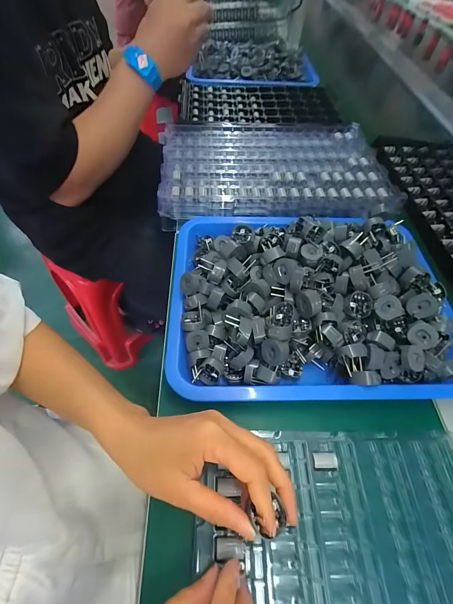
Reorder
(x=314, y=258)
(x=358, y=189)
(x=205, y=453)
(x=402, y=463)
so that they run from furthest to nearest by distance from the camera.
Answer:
(x=358, y=189), (x=314, y=258), (x=402, y=463), (x=205, y=453)

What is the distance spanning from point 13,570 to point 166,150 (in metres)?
0.548

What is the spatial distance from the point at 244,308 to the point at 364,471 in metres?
0.185

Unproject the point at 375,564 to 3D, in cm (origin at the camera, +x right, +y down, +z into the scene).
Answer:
(11.6, 20.4, 22.2)

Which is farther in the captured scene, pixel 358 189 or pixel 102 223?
pixel 102 223

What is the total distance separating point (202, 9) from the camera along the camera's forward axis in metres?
0.433

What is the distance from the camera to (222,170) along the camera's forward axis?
469 millimetres

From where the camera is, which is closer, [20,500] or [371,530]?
[20,500]

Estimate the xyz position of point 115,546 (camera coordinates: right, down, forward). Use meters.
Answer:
(-0.128, 0.282, 0.329)

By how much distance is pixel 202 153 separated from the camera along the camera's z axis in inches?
19.93

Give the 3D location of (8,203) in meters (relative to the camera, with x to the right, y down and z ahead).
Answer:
(-0.424, -0.193, 0.556)

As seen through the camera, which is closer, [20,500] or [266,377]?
[20,500]

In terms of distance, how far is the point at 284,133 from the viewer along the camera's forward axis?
54.3 centimetres

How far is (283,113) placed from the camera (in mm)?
628

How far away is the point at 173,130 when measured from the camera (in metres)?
0.542

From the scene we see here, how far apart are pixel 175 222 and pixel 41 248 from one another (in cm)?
39.1

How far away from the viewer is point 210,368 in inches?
11.65

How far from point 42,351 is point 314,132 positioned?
0.579m

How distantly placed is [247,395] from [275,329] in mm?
69

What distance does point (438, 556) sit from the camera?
0.742ft

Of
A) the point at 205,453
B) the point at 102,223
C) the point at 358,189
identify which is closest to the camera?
the point at 205,453

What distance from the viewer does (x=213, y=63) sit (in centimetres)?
73.3

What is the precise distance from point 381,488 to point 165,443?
197 mm
